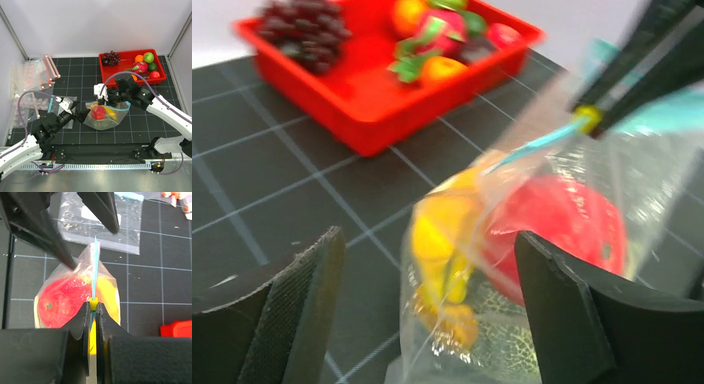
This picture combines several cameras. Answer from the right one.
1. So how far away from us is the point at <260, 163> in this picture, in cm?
42.6 cm
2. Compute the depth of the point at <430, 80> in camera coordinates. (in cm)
53.3 cm
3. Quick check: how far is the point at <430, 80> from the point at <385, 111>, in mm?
153 mm
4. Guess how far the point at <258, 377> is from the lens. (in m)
0.074 m
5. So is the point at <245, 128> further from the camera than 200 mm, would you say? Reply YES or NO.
YES
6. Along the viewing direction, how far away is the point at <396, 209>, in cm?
41.5 cm
